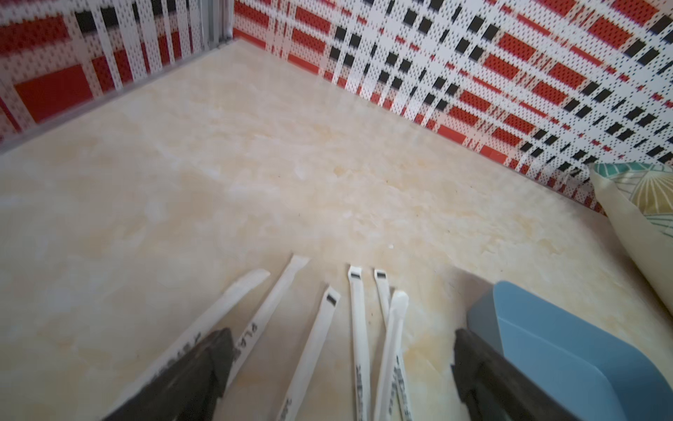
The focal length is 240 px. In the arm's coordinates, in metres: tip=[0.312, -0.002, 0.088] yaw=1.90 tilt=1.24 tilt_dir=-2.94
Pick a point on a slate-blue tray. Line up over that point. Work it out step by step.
Slate-blue tray: pixel (590, 370)
Where the gripper would land: (297, 379)
Gap right in the image ≈ 0.300 m
Gap up in the image ≈ 0.021 m
Image right, in the arm's axes = (cos(yaw), sin(yaw)) = (cos(1.90), sin(1.90)) = (-0.323, 0.946)
Image up, in the arm's axes = (-sin(yaw), cos(yaw)) = (-0.946, -0.323)
Move = gap right × image right + gap up × image up = 0.300 × (-0.323, 0.946) + 0.021 × (-0.946, -0.323) = (-0.117, 0.277) m
Target = tip + move = (0.312, -0.002) + (-0.117, 0.277) = (0.195, 0.275) m
Length of the move = √((-0.117)² + 0.277²) = 0.301 m
Lined up to begin with (within 0.02 m)? 0.301 ≥ 0.02, so no
